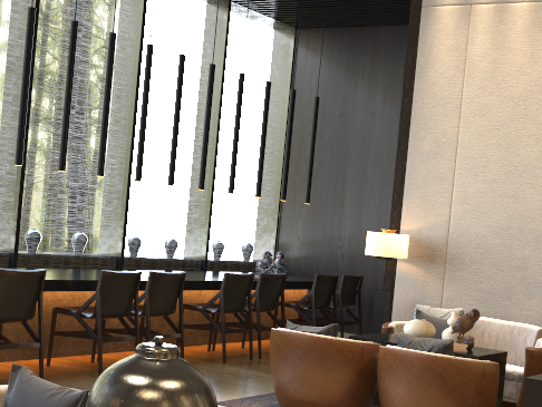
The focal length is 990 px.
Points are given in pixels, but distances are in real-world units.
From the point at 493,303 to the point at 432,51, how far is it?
2.32 meters

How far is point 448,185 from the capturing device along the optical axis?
8.71 meters

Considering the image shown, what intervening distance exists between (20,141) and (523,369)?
4384mm

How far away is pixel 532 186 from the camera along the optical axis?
8.28 m

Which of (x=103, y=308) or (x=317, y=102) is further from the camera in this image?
(x=317, y=102)

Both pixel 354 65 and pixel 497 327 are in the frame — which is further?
pixel 354 65

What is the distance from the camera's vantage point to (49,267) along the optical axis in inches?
393

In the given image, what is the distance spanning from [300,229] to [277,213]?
1.34 ft

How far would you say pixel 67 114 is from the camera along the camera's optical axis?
837cm

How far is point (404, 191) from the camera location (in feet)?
29.4

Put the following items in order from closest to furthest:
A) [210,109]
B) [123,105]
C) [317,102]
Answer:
[210,109] → [123,105] → [317,102]

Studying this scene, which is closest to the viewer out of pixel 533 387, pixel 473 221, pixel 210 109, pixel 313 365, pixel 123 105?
pixel 533 387

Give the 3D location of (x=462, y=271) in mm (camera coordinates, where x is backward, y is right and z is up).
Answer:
(-8576, 1674, -596)

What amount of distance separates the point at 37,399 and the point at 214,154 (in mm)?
8526

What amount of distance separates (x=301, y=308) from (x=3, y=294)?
4.27 meters

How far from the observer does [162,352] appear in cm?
227

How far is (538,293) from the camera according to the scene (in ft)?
26.9

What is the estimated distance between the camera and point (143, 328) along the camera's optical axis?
28.7 ft

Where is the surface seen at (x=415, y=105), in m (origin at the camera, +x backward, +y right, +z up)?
(-8.95, 1.31, 0.88)

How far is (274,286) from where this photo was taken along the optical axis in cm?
969

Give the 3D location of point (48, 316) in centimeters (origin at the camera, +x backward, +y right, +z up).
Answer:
(-830, -186, -95)

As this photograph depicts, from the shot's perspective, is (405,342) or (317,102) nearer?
(405,342)

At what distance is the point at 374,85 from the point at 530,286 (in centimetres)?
499
